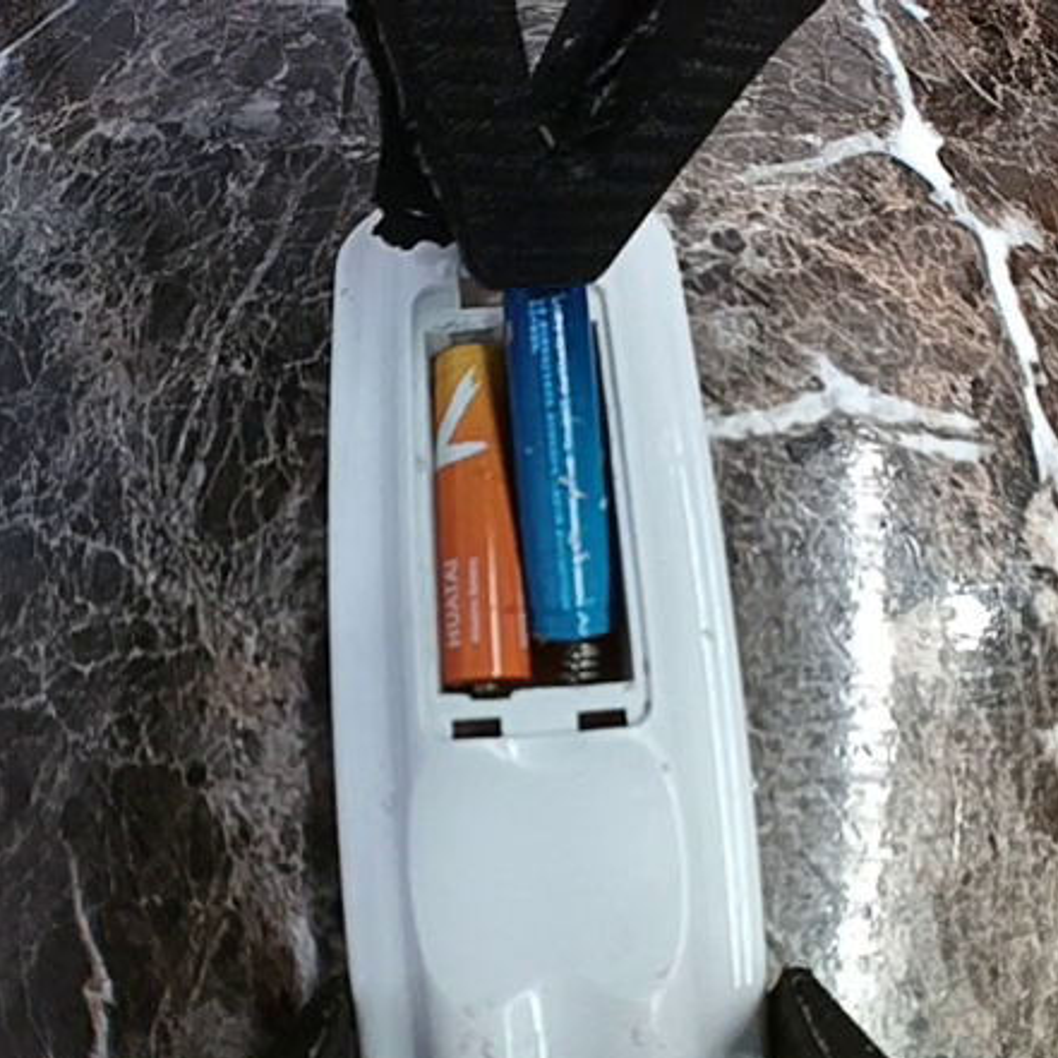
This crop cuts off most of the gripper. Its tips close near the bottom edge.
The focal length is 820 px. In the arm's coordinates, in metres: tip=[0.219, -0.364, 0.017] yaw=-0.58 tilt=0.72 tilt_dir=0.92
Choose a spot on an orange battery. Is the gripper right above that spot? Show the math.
Orange battery: pixel (478, 514)
Spot straight below the gripper: (570, 1015)
Gap right in the picture ≈ -0.010 m
Gap up in the picture ≈ 0.059 m
Picture right, in the arm's axes = (cos(yaw), sin(yaw)) = (cos(-0.58), sin(-0.58)) = (0.836, -0.548)
Picture up, in the arm's axes = (-sin(yaw), cos(yaw)) = (0.548, 0.836)
Move = gap right · picture right + gap up · picture up = -0.010 · (0.836, -0.548) + 0.059 · (0.548, 0.836) = (0.024, 0.055) m
New position = tip + move = (0.219, -0.364) + (0.024, 0.055) = (0.243, -0.309) m
Distance to move = √(0.024² + 0.055²) = 0.060 m
Lined up (within 0.02 m)? 0.060 ≥ 0.02, so no
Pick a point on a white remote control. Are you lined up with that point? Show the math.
White remote control: pixel (548, 936)
Spot straight below the gripper: (570, 1015)
Gap right in the picture ≈ -0.003 m
Gap up in the picture ≈ 0.012 m
Picture right, in the arm's axes = (cos(yaw), sin(yaw)) = (cos(-0.58), sin(-0.58)) = (0.836, -0.548)
Picture up, in the arm's axes = (-sin(yaw), cos(yaw)) = (0.548, 0.836)
Move = gap right · picture right + gap up · picture up = -0.003 · (0.836, -0.548) + 0.012 · (0.548, 0.836) = (0.004, 0.012) m
New position = tip + move = (0.219, -0.364) + (0.004, 0.012) = (0.223, -0.352) m
Distance to move = √(0.004² + 0.012²) = 0.013 m
Lined up (within 0.02 m)? 0.013 < 0.02, so yes
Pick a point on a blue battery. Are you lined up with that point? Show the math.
Blue battery: pixel (567, 469)
Spot straight below the gripper: (570, 1015)
Gap right in the picture ≈ 0.000 m
Gap up in the picture ≈ 0.064 m
Picture right, in the arm's axes = (cos(yaw), sin(yaw)) = (cos(-0.58), sin(-0.58)) = (0.836, -0.548)
Picture up, in the arm's axes = (-sin(yaw), cos(yaw)) = (0.548, 0.836)
Move = gap right · picture right + gap up · picture up = 0.000 · (0.836, -0.548) + 0.064 · (0.548, 0.836) = (0.035, 0.054) m
New position = tip + move = (0.219, -0.364) + (0.035, 0.054) = (0.254, -0.310) m
Distance to move = √(0.035² + 0.054²) = 0.064 m
Lined up (within 0.02 m)? 0.064 ≥ 0.02, so no
